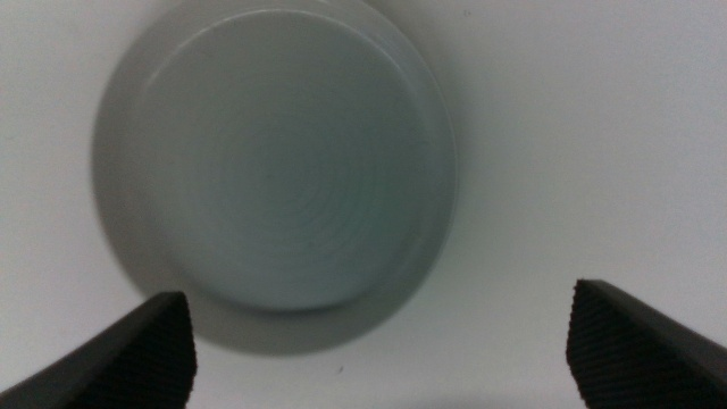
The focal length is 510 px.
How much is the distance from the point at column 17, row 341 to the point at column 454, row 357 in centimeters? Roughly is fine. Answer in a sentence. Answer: It's about 25cm.
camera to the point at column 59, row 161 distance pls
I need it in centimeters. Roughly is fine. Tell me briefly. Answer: About 28cm.
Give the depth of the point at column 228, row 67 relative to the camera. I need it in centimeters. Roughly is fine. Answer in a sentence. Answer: I'd estimate 26cm.
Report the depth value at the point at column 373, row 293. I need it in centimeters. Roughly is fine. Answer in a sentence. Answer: It's roughly 27cm from the lens.
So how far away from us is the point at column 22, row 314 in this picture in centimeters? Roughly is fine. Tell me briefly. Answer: About 29cm.
